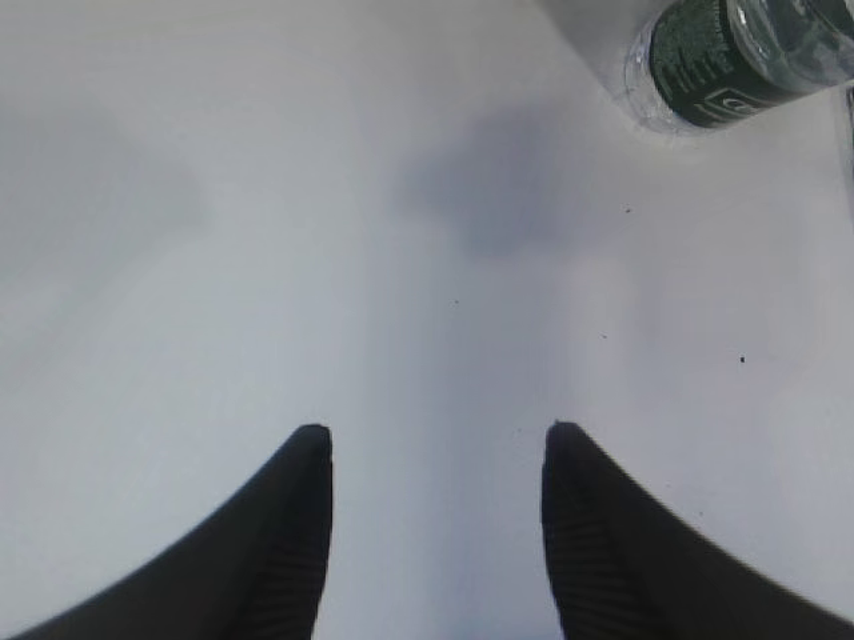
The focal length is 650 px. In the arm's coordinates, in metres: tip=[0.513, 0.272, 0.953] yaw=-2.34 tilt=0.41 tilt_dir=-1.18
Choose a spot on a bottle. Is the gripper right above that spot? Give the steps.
Bottle: at (713, 63)
Spot straight below the gripper: (365, 371)
Offset right in the image ~ 0.124 m
Offset up in the image ~ 0.122 m
Image right, in the arm's axes = (cos(yaw), sin(yaw)) = (cos(-2.34), sin(-2.34)) = (-0.696, -0.718)
Image up, in the arm's axes = (-sin(yaw), cos(yaw)) = (0.718, -0.696)
Move = offset right * image right + offset up * image up = 0.124 * (-0.696, -0.718) + 0.122 * (0.718, -0.696) = (0.001, -0.174) m
New position = tip + move = (0.513, 0.272) + (0.001, -0.174) = (0.514, 0.098) m
Distance to move = sqrt(0.001**2 + (-0.174)**2) = 0.174 m
Lined up (within 0.02 m)? 0.174 >= 0.02, so no
